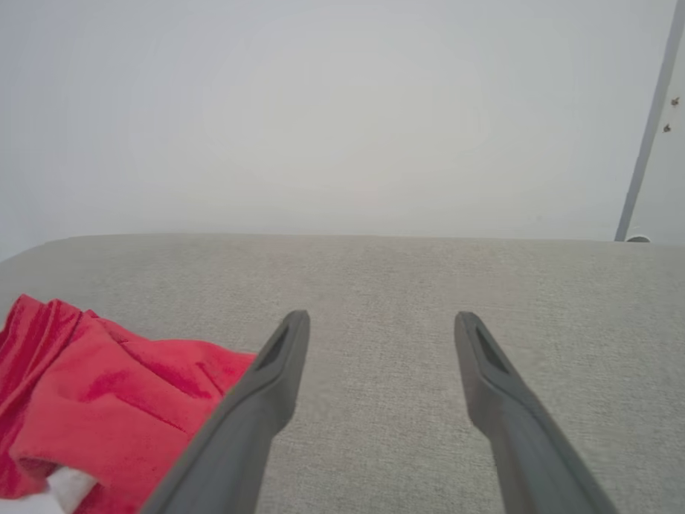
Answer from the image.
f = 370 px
Which is closer to the camera if you compare the spot at pixel <117, 65> and the spot at pixel <57, 202>? Answer in JSON.
Answer: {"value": "spot at pixel <117, 65>"}
Depth of the spot at pixel <362, 211> from the viewer? Measure in cm. Answer in JSON.
Answer: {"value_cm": 66.4}
I want to know how far the spot at pixel <320, 357> is from the camera. Measure in cm. Answer in JSON.
Answer: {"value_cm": 28.8}
What distance is there between the spot at pixel <332, 135> and the spot at pixel <362, 211>? Measure in cm. Answer in JSON.
Answer: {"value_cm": 14.1}
